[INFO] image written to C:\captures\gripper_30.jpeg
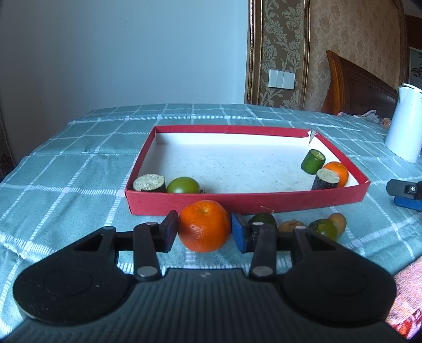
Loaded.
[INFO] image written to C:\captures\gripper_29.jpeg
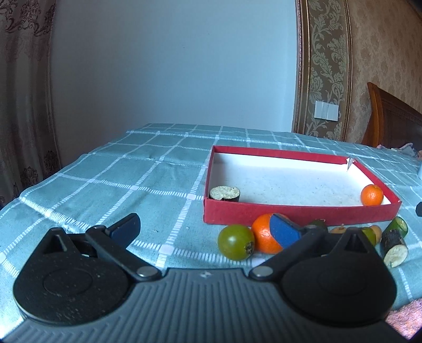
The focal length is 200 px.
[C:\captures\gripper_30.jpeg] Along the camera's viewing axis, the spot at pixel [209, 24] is 28 inches out.
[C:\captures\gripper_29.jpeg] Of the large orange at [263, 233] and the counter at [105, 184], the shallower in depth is the large orange.
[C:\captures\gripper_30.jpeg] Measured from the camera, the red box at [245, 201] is 7 inches away.
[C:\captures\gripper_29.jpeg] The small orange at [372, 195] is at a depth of 9 inches.
